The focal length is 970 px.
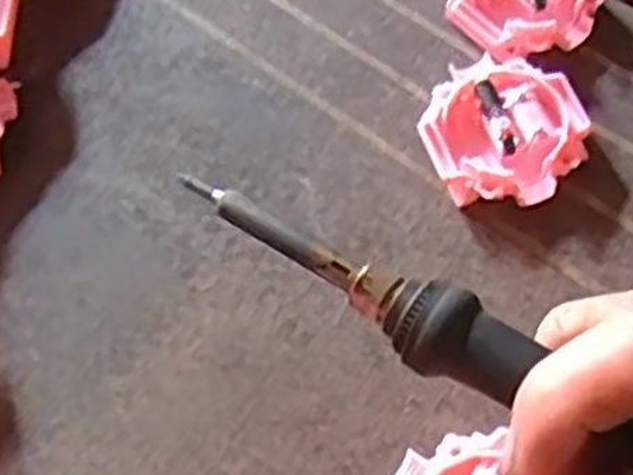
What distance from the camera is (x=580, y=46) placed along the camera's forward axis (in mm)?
330

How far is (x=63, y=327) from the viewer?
1.028ft

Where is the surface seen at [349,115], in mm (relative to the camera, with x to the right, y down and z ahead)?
(12, -42, 336)

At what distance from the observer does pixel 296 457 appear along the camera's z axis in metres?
0.286

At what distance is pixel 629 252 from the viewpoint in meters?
0.299

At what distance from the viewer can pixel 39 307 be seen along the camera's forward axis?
0.318 m

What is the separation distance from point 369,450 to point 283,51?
0.149 meters

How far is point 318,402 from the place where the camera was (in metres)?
0.291

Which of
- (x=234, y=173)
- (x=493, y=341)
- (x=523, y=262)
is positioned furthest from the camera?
(x=234, y=173)

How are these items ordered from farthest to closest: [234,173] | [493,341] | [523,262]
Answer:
[234,173], [523,262], [493,341]

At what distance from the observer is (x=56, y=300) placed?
1.043ft

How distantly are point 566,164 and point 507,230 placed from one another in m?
0.028

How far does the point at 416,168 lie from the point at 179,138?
8.3 cm

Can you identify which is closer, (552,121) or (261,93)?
(552,121)

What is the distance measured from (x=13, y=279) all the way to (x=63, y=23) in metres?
0.104

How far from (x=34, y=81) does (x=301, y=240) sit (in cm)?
16.2

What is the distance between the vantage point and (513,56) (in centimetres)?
33.2

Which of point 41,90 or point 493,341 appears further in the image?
point 41,90

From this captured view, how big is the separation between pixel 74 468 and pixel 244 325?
63 mm

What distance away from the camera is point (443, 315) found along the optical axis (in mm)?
223

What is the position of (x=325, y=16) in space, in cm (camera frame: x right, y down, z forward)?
(0.4, -8.1, 35.9)

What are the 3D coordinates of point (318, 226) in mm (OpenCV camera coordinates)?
(1, -4, 321)

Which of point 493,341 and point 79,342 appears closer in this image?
point 493,341
